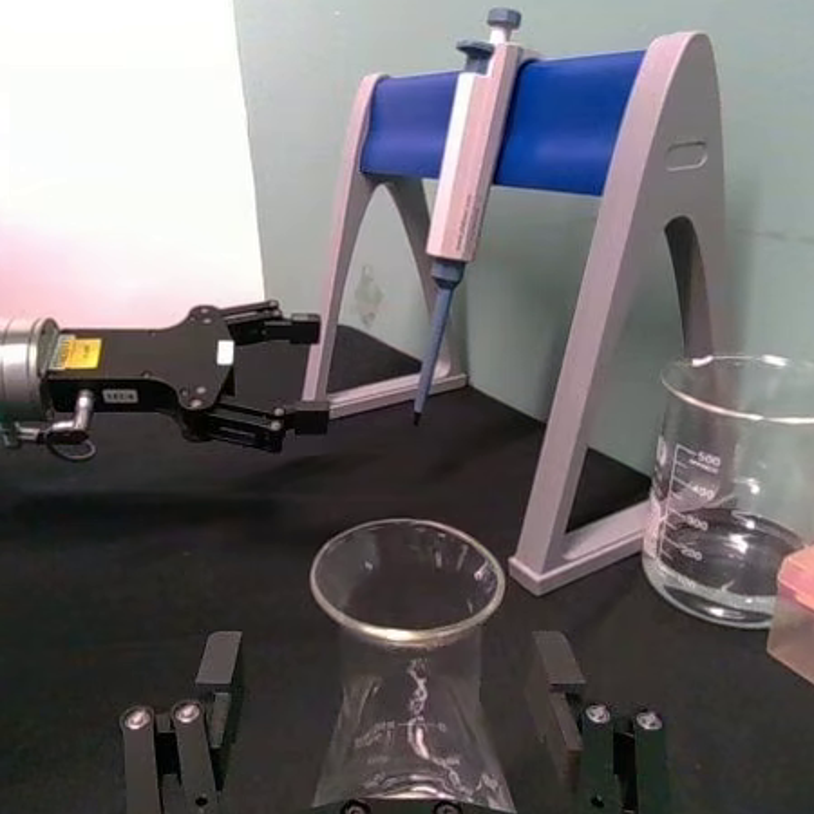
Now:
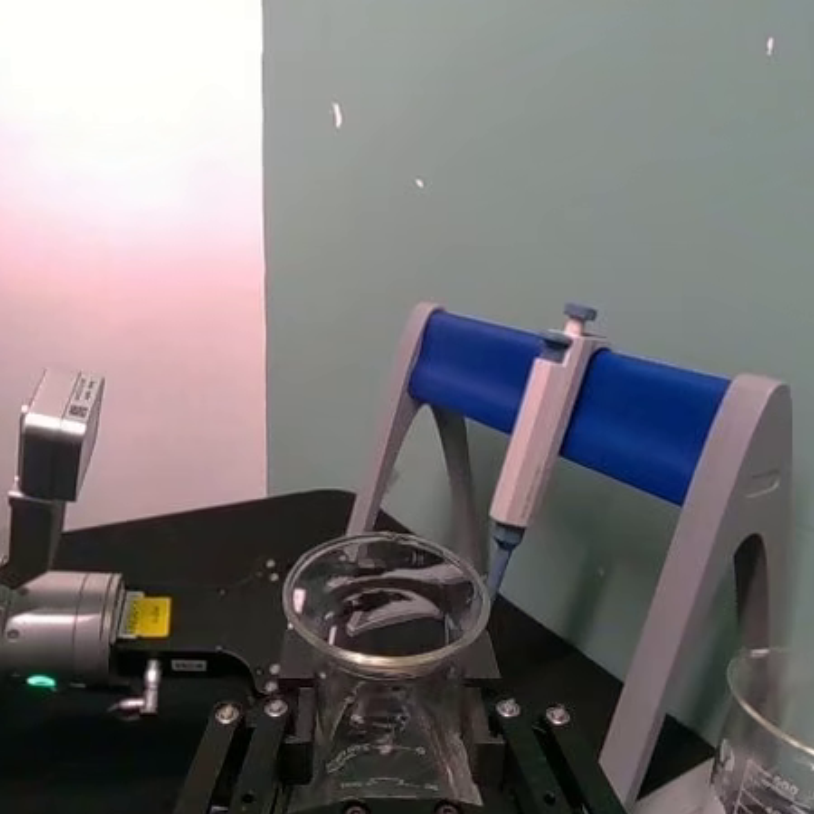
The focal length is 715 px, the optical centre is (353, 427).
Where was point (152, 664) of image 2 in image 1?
[83, 393]
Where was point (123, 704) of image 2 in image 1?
[55, 427]
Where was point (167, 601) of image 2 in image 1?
[98, 341]
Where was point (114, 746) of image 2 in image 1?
[86, 515]
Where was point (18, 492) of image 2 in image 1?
out of view
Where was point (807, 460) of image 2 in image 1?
[755, 158]
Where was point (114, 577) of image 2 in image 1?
[44, 317]
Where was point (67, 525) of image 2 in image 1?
hidden
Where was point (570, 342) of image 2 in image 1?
[493, 49]
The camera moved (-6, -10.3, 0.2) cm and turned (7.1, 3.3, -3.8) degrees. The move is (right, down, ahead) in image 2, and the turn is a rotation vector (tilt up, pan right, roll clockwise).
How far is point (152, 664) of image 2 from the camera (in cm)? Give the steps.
Match in image 1: (83, 393)
Lens distortion: small
Without the rotation = (83, 393) rotated by (-7.1, -3.3, 3.8) degrees = (35, 462)
Shift in y = 462 - 664 = -202 px
Pixels from centre = 462 - 427 = 35 px
Depth = (focal length × move down - pixels from centre × move ahead) / shift = (715 × (-10.3) - 35 × 0.2) / (-202) = (-7364.5 - 7) / (-202) = -7371.5 / (-202) = 36.5 cm
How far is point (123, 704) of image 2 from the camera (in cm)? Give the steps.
Match in image 1: (55, 427)
Lens distortion: small
Without the rotation = (55, 427) rotated by (-7.1, -3.3, 3.8) degrees = (1, 495)
Shift in y = 495 - 704 = -209 px
Pixels from centre = 495 - 427 = 68 px
Depth = (focal length × move down - pixels from centre × move ahead) / shift = (715 × (-10.3) - 68 × 0.2) / (-209) = (-7364.5 - 13.6) / (-209) = -7378.1 / (-209) = 35.3 cm
